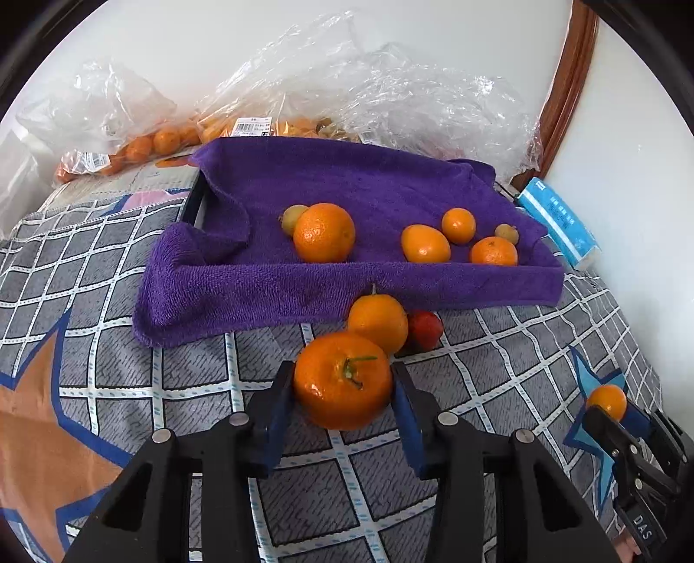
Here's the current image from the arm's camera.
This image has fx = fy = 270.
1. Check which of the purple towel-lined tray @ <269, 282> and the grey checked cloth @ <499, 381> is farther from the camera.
the grey checked cloth
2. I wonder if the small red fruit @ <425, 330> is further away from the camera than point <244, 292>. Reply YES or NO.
YES
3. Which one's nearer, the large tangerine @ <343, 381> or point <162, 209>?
the large tangerine @ <343, 381>
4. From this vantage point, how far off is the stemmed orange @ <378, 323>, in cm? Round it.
around 12 cm
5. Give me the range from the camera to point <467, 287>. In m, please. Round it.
around 0.16 m
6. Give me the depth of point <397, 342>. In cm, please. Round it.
around 13 cm
